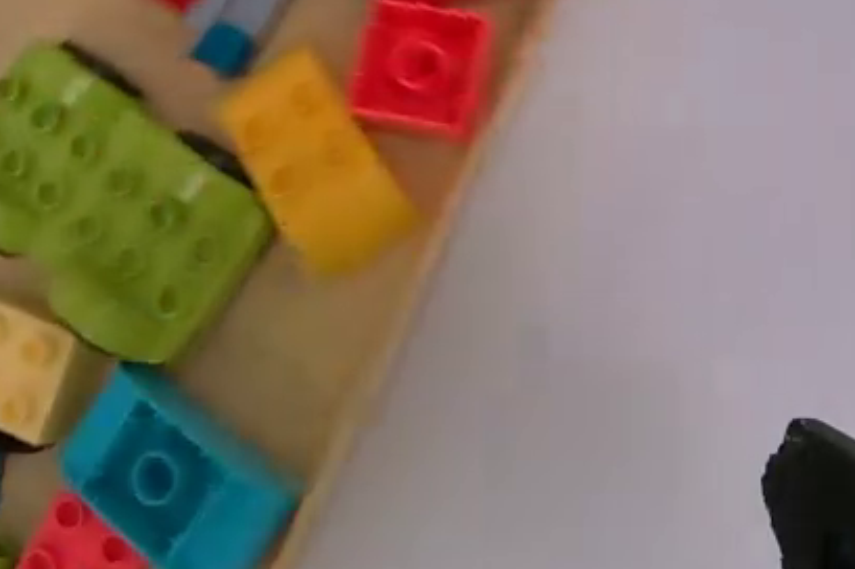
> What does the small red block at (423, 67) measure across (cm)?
3.4 centimeters
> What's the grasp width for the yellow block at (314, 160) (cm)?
3.2 centimeters
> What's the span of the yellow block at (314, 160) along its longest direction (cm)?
6.0 centimeters
